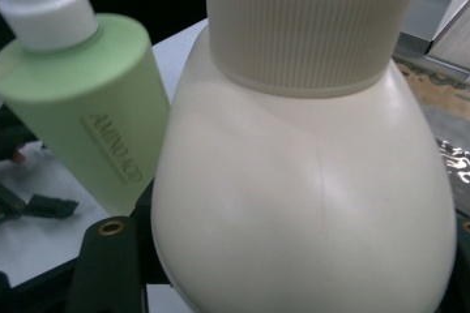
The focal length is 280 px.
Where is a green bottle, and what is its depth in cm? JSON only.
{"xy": [82, 103], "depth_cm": 12.9}
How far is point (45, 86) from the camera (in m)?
0.125
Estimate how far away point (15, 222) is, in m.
0.288
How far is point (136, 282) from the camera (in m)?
0.061
